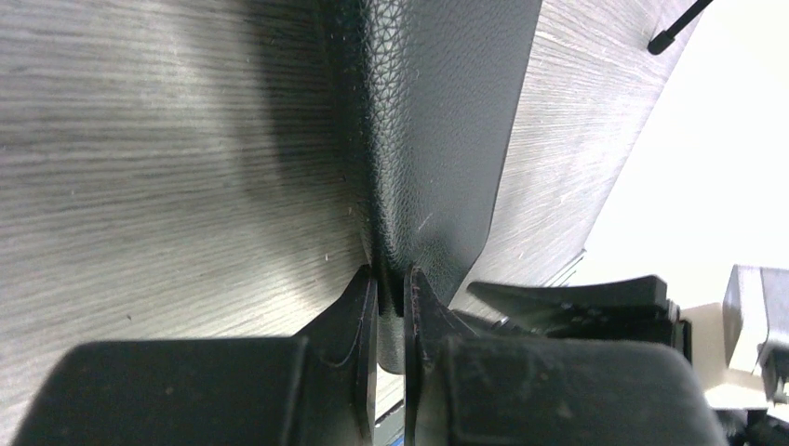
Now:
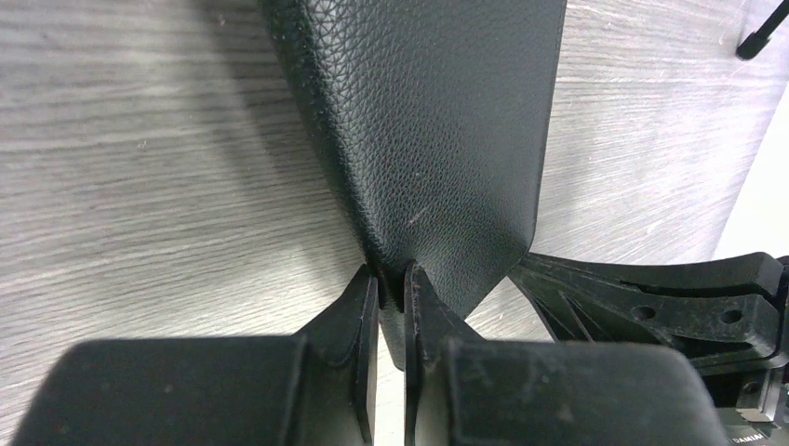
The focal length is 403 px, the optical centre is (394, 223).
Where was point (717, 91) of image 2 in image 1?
[629, 79]
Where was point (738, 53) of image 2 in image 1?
[648, 47]
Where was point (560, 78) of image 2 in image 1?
[537, 34]
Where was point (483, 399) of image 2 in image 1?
on the gripper
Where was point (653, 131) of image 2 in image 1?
[585, 106]
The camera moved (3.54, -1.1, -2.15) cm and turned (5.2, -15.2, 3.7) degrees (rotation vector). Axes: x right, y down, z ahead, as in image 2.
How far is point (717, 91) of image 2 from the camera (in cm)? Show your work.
Match in image 1: (629, 79)
Lens distortion: small
With the camera's turn undone = (629, 79) rotated by (-5.2, 15.2, -3.7) degrees = (779, 71)
Parallax in x = 779 - 717 = 62 px
Pixels from centre = 779 - 394 = 385 px
Depth = (focal length * move right - pixels from centre * move ahead) / parallax = (403 * 3.54 - 385 * (-2.15)) / 62 = (1426.62 - (-827.75)) / 62 = 2254.37 / 62 = 36.4 cm
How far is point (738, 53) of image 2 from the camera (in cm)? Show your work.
Match in image 1: (648, 47)
Lens distortion: small
With the camera's turn undone = (648, 47) rotated by (-5.2, 15.2, -3.7) degrees = (801, 31)
Parallax in x = 801 - 738 = 63 px
Pixels from centre = 801 - 394 = 407 px
Depth = (focal length * move right - pixels from centre * move ahead) / parallax = (403 * 3.54 - 407 * (-2.15)) / 63 = (1426.62 - (-875.05)) / 63 = 2301.67 / 63 = 36.5 cm
